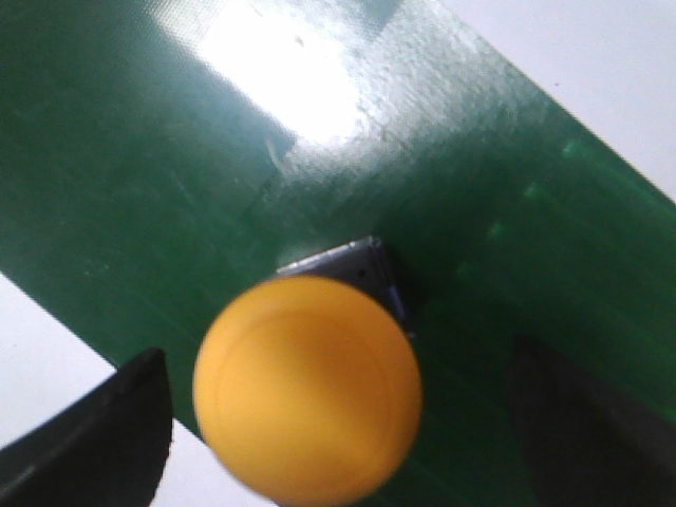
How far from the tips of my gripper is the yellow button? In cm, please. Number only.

3.5

